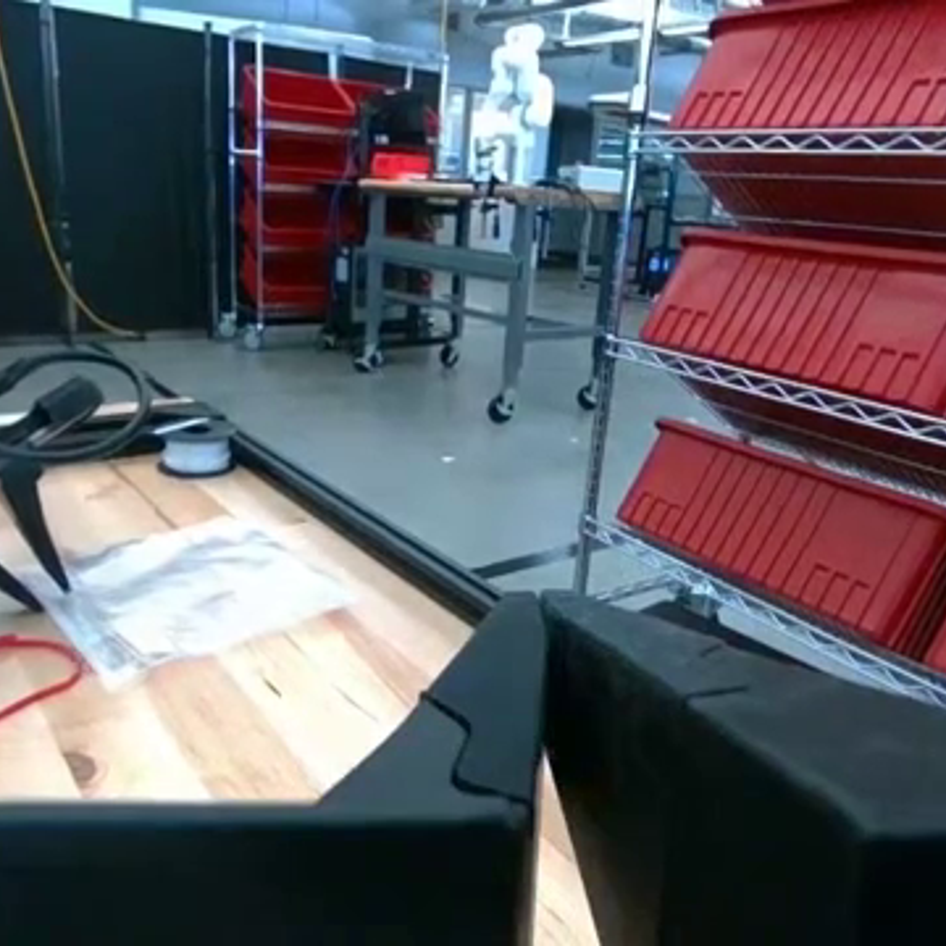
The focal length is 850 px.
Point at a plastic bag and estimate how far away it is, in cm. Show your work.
Location: (195, 589)
Edges: (66, 633), (295, 556)
Size in the image = √((295 − 66)² + (633 − 556)²) = 242 px
True size ≈ 15.3 cm
Distance from the camera = focal length × true size / size in the image = 850 × 15.3 / 242 = 53.7 cm
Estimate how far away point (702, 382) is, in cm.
135.1
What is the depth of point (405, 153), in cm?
465.3
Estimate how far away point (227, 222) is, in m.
4.824
